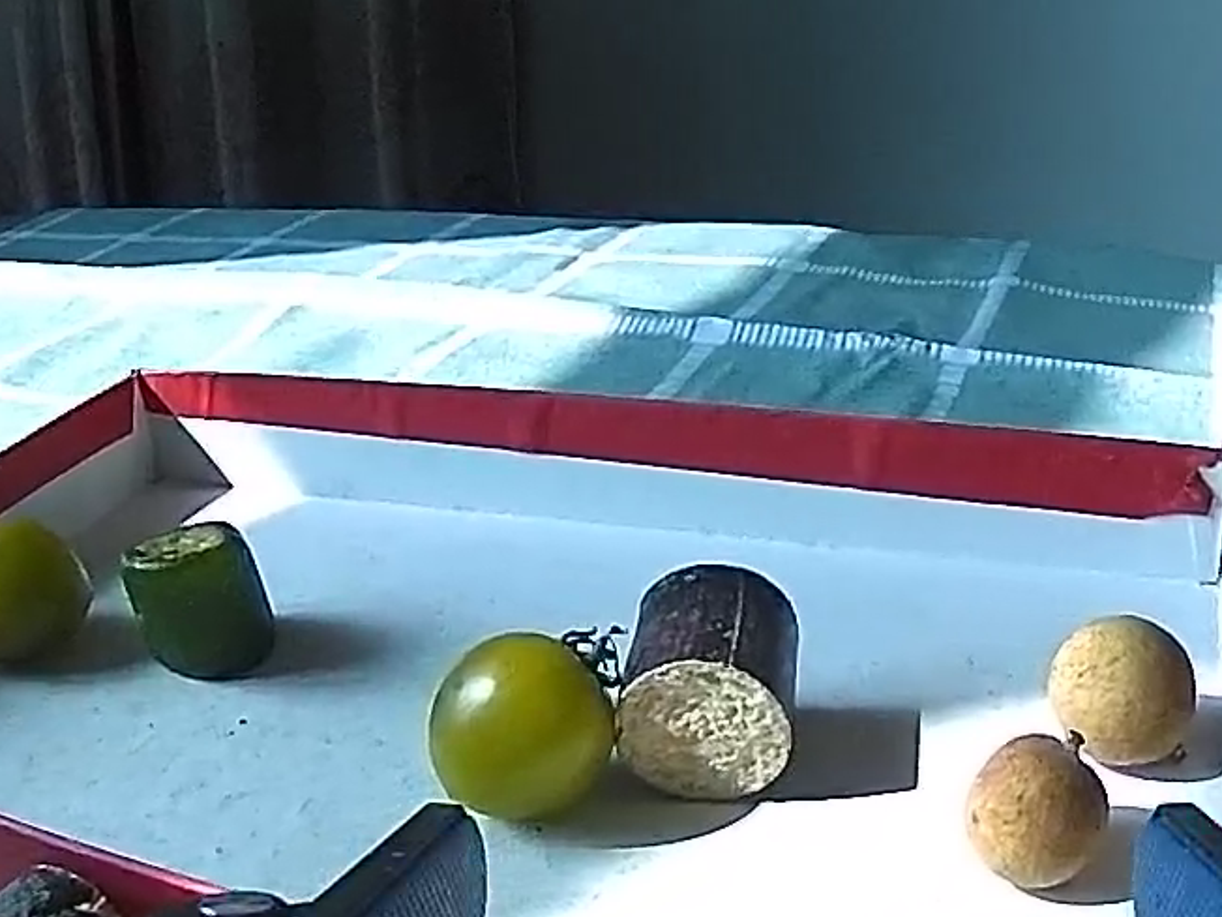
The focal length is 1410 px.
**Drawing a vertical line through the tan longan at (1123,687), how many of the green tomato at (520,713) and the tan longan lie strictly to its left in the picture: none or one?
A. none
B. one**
B. one

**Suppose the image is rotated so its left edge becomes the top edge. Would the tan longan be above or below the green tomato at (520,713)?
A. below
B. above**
A. below

